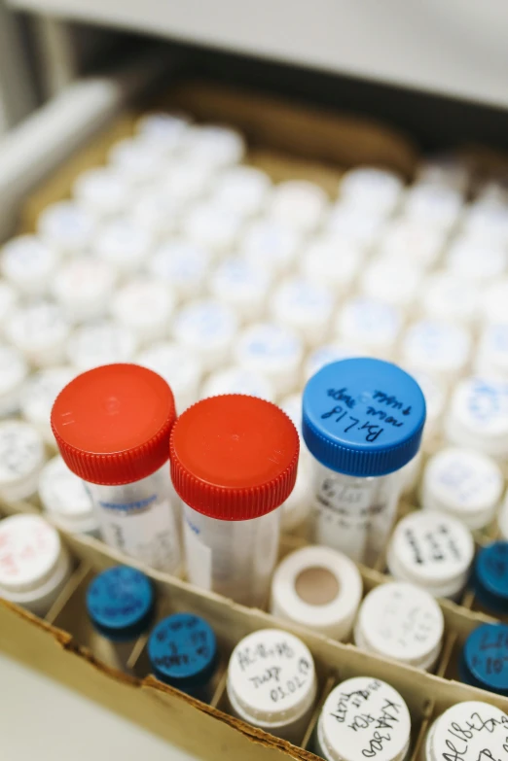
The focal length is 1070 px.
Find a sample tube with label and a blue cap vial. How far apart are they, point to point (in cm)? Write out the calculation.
Sample tube with label: at (234, 491), depth ≈ 27.5 cm
Blue cap vial: at (363, 417), depth ≈ 29.6 cm
Difference in the image plane ≈ 4.0 cm
Depth difference = 29.6 - 27.5 = 2.1 cm
Distance = sqrt(difference in the image plane^2 + depth difference^2) = sqrt(4.0^2 + 2.1^2) = 4.5 cm
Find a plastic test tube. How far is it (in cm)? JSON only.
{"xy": [124, 456], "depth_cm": 28.6}
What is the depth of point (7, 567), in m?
0.32
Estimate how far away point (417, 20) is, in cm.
38.5
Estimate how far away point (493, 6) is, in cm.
36.9
